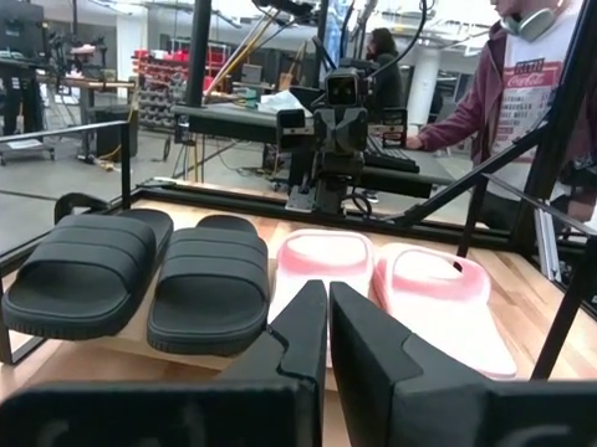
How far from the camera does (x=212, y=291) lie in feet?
1.04

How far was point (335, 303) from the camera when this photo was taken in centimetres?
8.9

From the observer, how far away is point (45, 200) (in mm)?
2456

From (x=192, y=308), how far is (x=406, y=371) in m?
0.26

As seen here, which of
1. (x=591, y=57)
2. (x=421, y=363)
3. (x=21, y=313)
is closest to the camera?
(x=421, y=363)

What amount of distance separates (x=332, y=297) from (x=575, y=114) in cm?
72.7

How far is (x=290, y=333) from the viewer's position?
7.2cm

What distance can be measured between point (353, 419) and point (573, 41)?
74.5cm

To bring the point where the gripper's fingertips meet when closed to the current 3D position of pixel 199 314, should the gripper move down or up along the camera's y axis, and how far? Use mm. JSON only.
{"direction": "down", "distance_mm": 48}

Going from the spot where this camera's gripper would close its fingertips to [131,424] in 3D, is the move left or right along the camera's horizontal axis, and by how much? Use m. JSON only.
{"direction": "left", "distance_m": 0.023}

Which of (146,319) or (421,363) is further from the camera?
(146,319)

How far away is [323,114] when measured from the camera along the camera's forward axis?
0.71 m

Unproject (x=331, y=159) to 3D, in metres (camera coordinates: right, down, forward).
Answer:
(0.061, -0.120, 0.757)

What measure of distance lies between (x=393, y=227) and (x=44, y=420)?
85.9 centimetres

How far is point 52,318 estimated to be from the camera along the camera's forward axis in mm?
275

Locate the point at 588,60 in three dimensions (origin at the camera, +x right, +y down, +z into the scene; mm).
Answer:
(437, -246, 611)

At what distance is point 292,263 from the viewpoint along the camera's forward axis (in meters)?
0.45

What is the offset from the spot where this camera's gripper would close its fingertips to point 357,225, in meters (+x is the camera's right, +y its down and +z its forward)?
(0.117, -0.016, 0.752)

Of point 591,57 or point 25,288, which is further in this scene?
point 591,57

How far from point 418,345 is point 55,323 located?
0.28m

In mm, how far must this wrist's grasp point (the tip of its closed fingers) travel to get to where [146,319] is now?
251

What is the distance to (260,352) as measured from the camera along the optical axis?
0.216 ft

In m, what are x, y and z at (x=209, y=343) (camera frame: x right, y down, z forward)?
(-0.063, 0.085, 0.282)

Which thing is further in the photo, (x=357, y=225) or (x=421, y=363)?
(x=357, y=225)

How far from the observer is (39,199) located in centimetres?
246.4

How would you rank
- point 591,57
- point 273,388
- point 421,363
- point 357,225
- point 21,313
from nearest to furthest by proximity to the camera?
point 273,388 → point 421,363 → point 21,313 → point 591,57 → point 357,225

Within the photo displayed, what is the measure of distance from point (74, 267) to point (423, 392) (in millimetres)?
325
